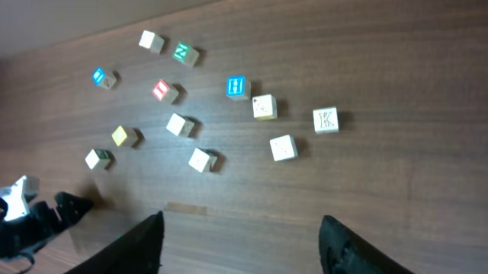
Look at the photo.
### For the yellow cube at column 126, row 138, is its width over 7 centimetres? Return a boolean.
false

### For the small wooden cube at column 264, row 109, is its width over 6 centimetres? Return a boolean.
false

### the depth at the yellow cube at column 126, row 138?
46.5 centimetres

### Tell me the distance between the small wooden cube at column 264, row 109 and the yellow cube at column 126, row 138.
27.5 centimetres

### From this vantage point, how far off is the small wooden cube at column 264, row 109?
36.3 centimetres

